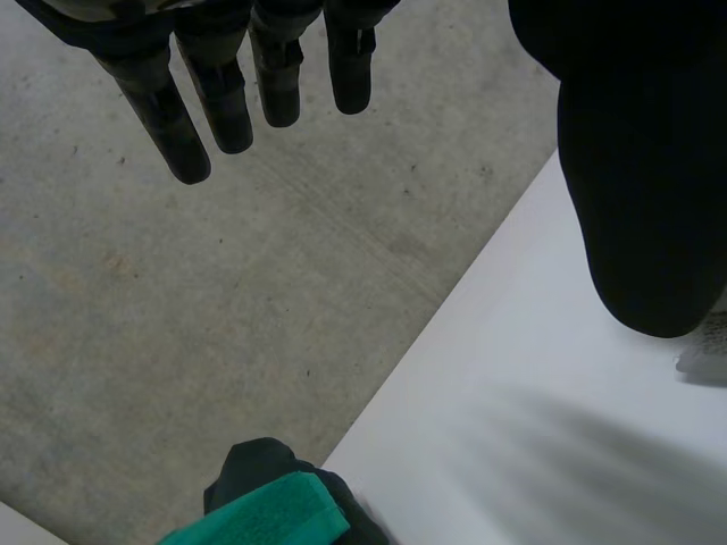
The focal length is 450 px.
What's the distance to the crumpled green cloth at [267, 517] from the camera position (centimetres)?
29.3
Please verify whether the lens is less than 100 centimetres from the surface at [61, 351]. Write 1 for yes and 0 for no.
1
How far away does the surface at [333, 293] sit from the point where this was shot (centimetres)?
66.7
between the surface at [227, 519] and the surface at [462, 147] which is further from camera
surface at [462, 147]
